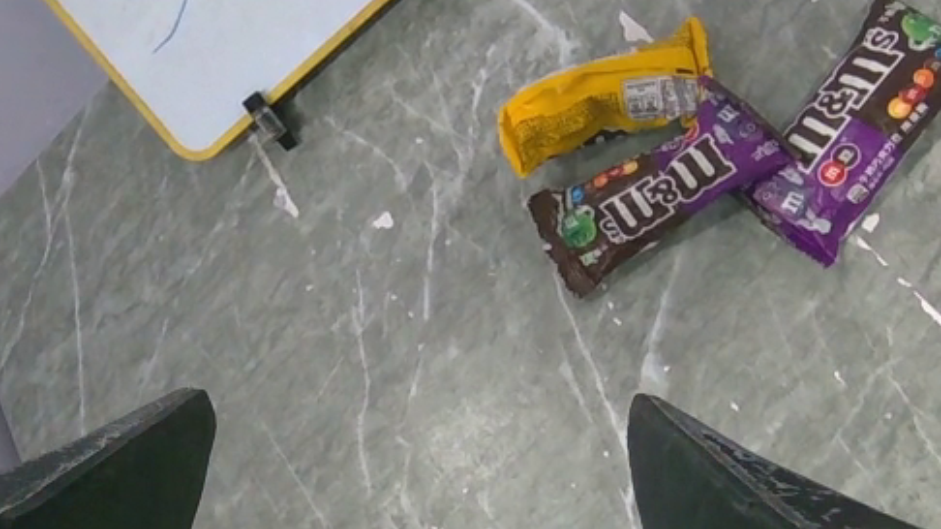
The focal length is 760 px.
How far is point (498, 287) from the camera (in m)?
0.421
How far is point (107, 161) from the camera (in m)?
0.575
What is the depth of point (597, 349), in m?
0.391
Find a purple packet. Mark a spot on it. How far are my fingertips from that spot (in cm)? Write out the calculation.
Where the fingertips would meet: at (453, 412), depth ~ 14.9 cm
Purple packet: at (907, 64), depth ~ 33.0 cm
Forward = object depth - fingertip depth = 33.0 - 14.9 = 18.1 cm
Right of the fingertips ~ 20.1 cm
Down from the fingertips ~ -13.0 cm
Straight-line distance = sqrt(forward**2 + right**2 + down**2) = sqrt(18.1**2 + 20.1**2 + (-13.0)**2) = 30.0 cm
